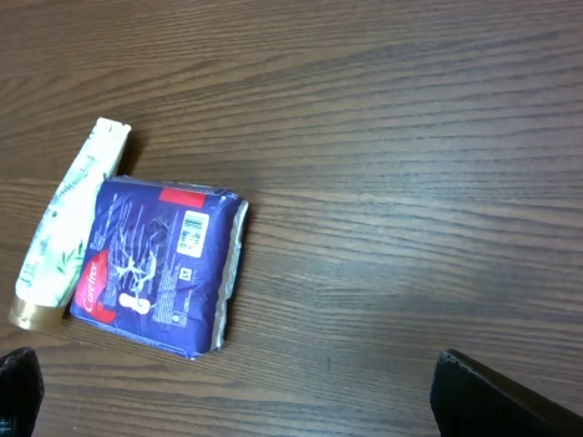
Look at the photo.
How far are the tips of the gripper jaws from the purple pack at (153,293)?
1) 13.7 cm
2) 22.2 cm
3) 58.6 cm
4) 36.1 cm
2
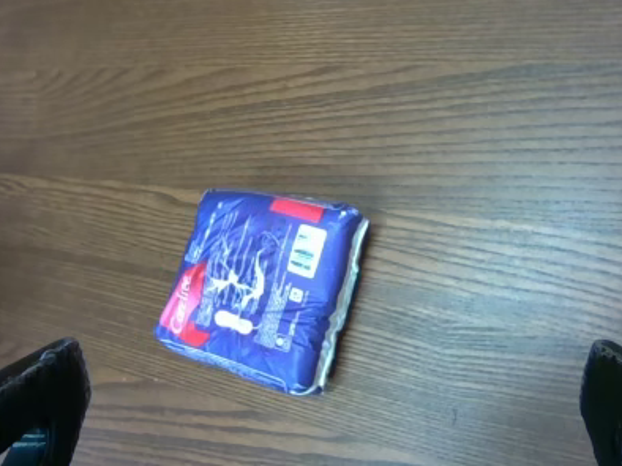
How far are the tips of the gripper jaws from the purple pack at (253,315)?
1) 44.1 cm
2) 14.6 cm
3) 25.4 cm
3
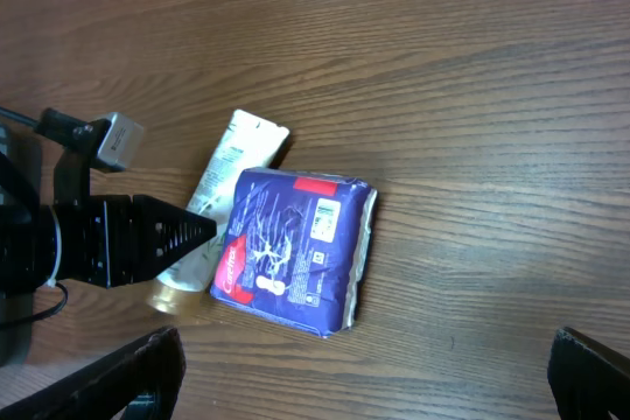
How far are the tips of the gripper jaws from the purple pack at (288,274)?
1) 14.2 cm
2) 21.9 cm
2
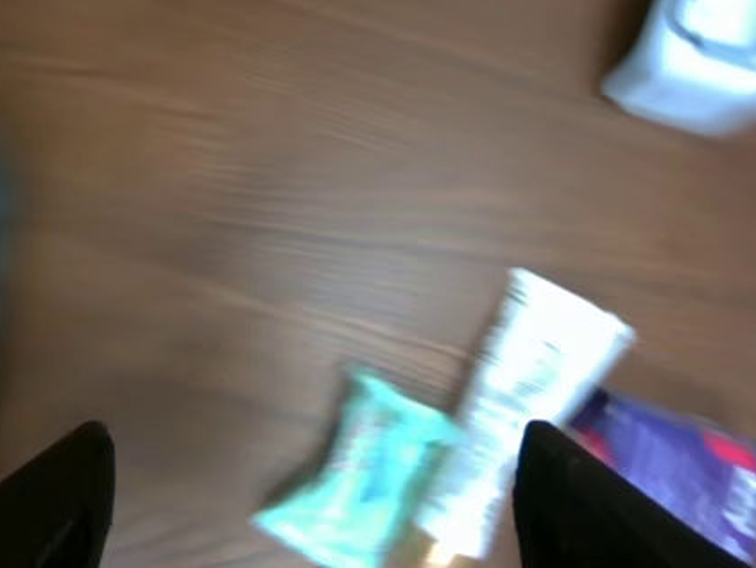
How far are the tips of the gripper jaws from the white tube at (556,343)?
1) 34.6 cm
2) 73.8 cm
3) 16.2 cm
1
